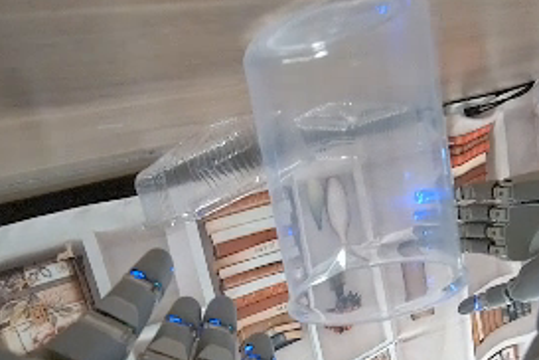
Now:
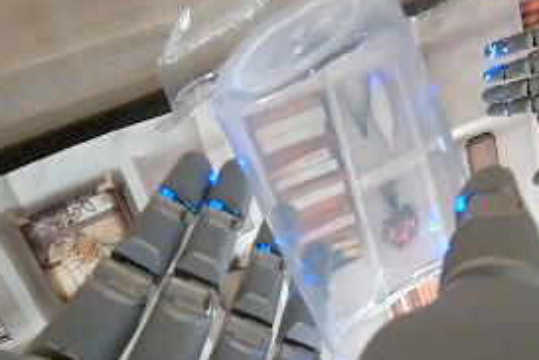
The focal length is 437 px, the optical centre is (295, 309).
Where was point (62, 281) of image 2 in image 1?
[8, 342]
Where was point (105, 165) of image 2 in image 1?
[67, 236]
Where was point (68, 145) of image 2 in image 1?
[32, 215]
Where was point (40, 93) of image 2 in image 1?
[21, 183]
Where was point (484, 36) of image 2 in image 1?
[418, 160]
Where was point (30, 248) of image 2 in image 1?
out of view
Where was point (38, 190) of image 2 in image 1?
out of view
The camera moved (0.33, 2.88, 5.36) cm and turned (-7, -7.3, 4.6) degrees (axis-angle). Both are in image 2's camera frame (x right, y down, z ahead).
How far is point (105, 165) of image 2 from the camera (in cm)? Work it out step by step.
In image 1: (67, 236)
Lens distortion: small, but non-square pixels can throw off triangulation
Depth by eye: about 58.7 cm
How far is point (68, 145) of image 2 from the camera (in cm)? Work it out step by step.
In image 1: (32, 215)
Lens distortion: small, but non-square pixels can throw off triangulation
Depth by eye: about 57.4 cm
